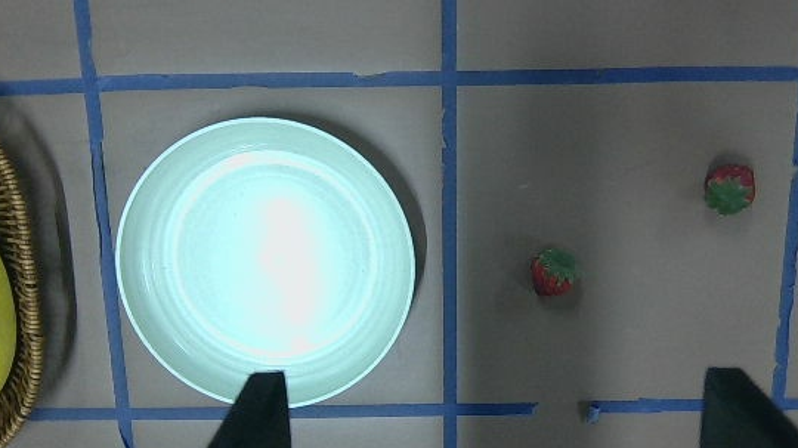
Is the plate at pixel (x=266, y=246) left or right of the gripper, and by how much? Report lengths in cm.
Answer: left: 14.0
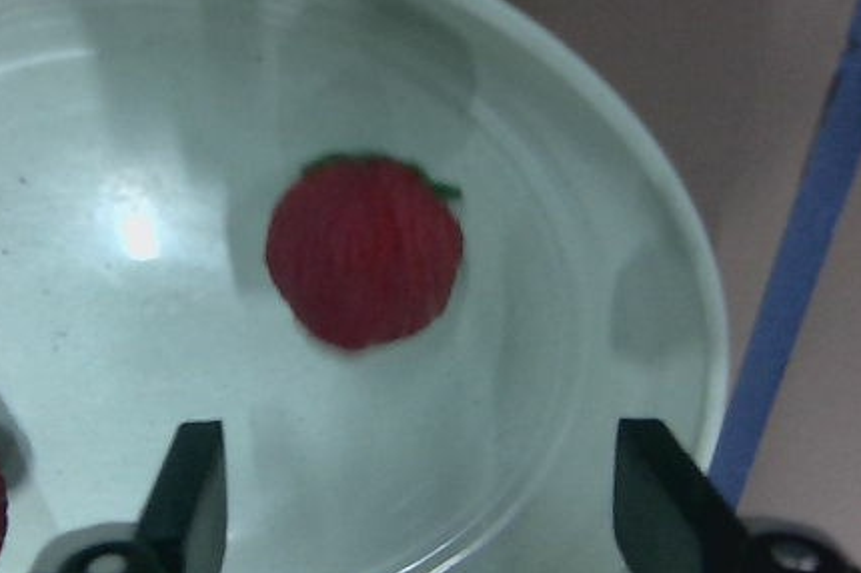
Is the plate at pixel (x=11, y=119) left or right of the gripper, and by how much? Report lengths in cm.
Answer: left: 6.4
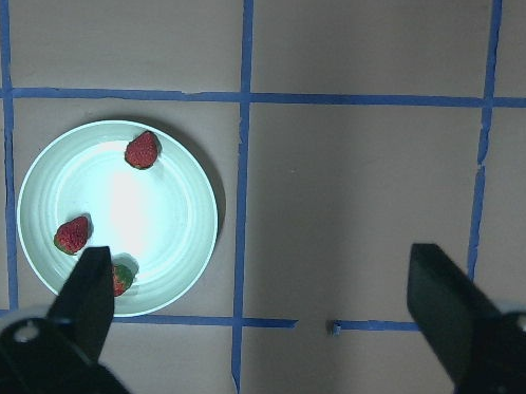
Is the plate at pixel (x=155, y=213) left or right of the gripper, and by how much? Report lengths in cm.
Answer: left: 8.8
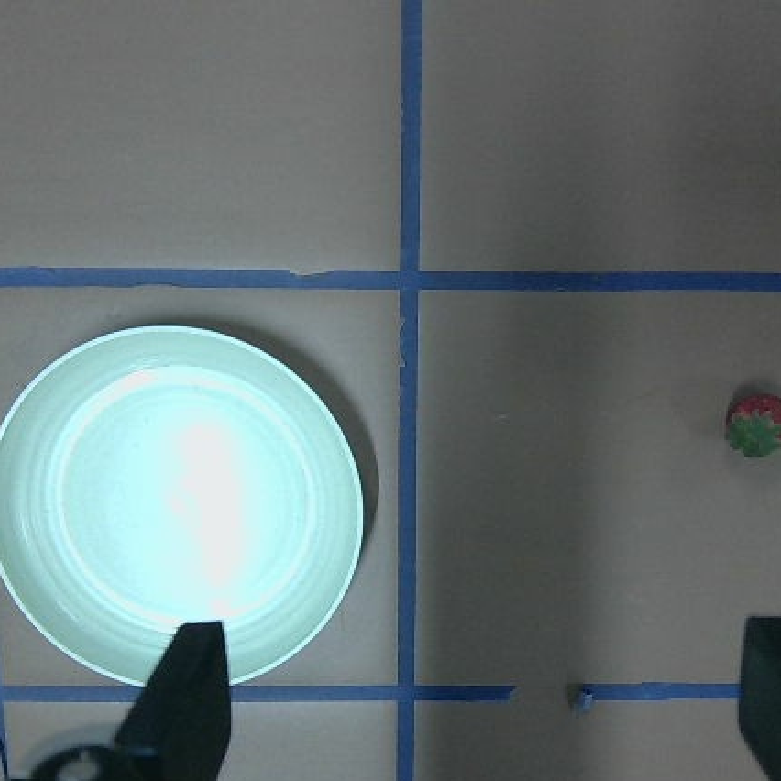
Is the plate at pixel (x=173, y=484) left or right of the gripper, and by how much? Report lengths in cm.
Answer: left: 15.3
